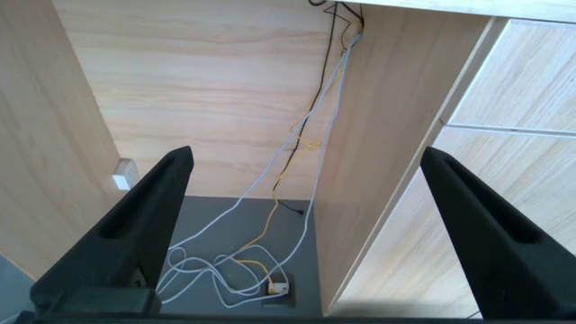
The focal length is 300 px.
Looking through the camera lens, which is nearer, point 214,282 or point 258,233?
point 214,282

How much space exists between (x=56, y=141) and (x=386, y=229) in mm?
827

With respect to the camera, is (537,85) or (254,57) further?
(254,57)

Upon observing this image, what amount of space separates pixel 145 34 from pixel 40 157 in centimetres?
39.8

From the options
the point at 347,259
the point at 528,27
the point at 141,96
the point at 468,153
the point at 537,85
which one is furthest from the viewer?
the point at 141,96

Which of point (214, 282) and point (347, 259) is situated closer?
point (347, 259)

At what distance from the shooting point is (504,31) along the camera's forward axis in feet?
0.98

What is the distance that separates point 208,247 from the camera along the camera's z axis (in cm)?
111.3

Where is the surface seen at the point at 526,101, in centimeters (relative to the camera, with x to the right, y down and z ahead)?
(30.1, -9.1, 37.1)

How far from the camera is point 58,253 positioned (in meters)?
0.81

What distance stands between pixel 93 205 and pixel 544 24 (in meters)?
1.10

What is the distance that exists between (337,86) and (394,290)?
0.58 meters

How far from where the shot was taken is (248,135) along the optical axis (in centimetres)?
101.7

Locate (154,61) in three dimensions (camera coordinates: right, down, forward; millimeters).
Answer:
(-369, -312, 827)

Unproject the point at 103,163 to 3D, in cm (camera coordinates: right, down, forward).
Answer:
(-59.5, -3.2, 96.5)

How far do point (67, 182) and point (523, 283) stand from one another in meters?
0.99

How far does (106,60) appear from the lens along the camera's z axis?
2.702ft

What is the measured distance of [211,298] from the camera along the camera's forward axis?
101.8cm

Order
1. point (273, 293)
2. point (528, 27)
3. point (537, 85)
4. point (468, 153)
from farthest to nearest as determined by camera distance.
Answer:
point (273, 293)
point (468, 153)
point (537, 85)
point (528, 27)

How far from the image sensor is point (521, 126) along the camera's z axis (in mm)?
405

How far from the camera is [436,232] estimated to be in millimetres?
590

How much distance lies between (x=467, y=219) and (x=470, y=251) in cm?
1.1

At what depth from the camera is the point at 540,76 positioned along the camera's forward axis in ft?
1.12
